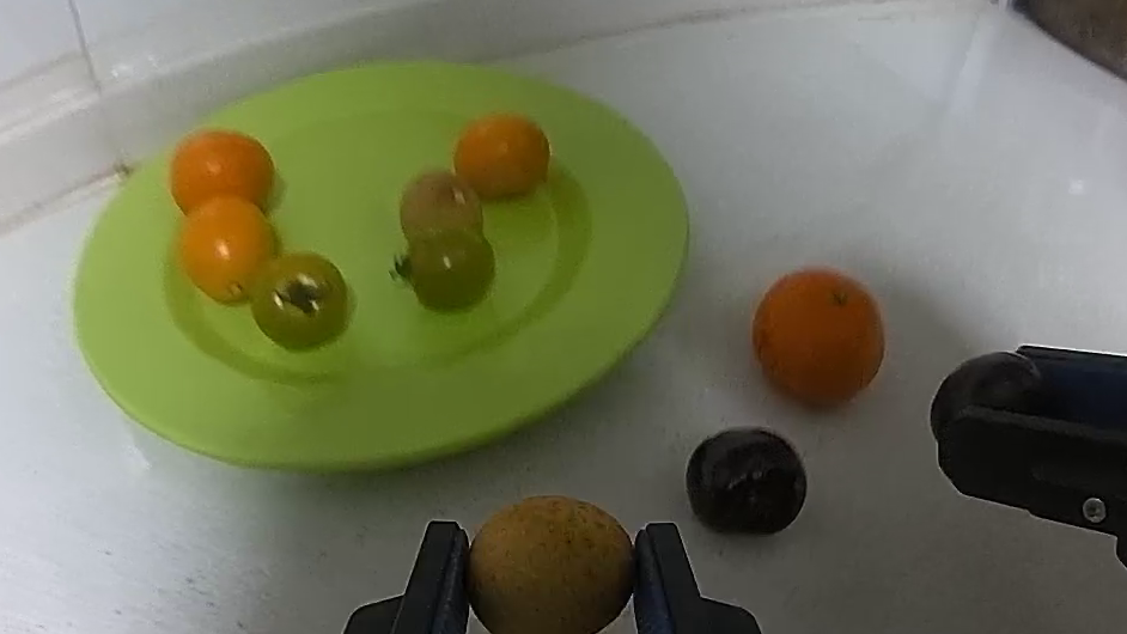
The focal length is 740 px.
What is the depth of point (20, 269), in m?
0.25
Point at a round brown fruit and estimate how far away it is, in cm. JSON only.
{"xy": [548, 579], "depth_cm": 10.4}
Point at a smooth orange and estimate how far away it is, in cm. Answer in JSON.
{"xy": [814, 325], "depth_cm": 19.8}
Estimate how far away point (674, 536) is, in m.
0.11
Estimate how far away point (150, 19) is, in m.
0.27
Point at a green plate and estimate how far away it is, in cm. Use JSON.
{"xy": [415, 384], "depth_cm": 20.3}
